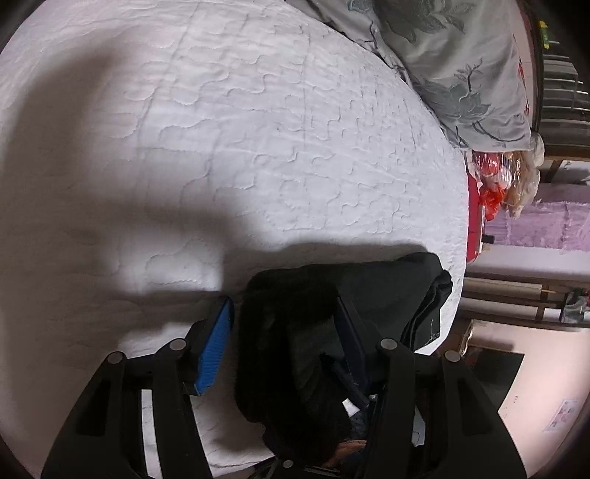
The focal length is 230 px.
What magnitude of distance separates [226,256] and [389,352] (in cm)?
8.4

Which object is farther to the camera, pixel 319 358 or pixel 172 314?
pixel 319 358

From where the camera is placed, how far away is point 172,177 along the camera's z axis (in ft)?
0.302

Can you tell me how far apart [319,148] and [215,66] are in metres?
0.087

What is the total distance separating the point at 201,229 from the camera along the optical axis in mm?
102

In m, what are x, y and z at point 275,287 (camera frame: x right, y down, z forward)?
(-0.005, 0.022, 0.114)

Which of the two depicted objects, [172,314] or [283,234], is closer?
[172,314]

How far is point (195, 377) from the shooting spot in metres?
0.063

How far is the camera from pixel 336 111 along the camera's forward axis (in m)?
0.155

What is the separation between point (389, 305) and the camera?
174mm

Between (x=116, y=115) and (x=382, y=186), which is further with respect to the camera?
(x=382, y=186)

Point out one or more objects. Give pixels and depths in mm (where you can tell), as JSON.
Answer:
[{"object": "floor", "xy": [535, 369]}, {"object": "pants", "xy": [317, 324], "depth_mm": 116}]

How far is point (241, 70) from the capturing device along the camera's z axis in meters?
0.107

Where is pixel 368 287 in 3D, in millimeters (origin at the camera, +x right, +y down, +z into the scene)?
(60, 32, 154)

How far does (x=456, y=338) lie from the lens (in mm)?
1555

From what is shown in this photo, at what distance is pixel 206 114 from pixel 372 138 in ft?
0.494

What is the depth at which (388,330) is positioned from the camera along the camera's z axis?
18.0 centimetres

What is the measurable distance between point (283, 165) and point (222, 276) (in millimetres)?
71
